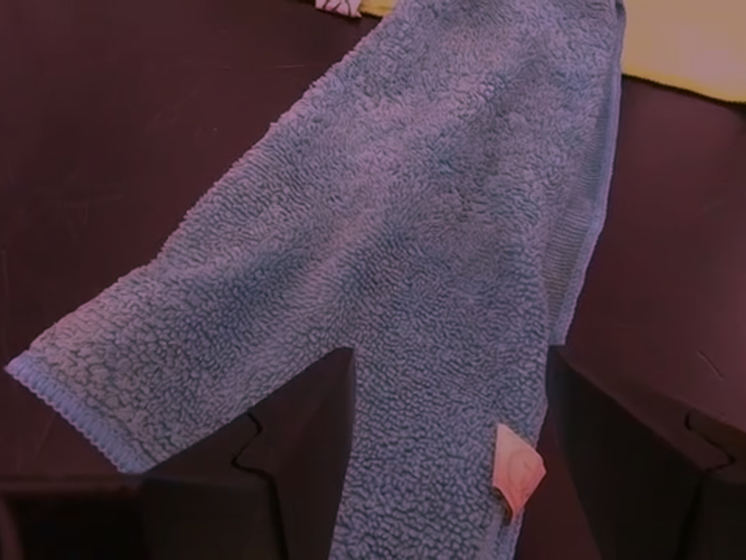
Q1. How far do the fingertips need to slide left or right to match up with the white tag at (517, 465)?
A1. Right by 0.022 m.

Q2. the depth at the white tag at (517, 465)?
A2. 0.145 m.

